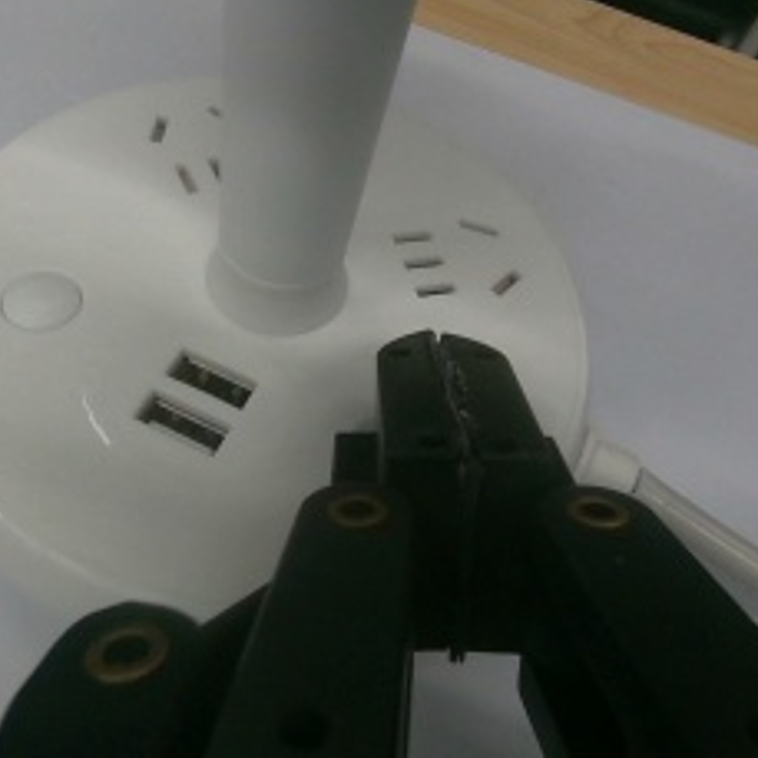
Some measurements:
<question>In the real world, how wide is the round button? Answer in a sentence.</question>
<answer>It measures about 1.2 cm.</answer>
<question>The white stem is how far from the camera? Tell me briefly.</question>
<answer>Estimated at 9.1 cm.</answer>
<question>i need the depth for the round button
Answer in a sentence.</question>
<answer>That's 11.5 cm.</answer>
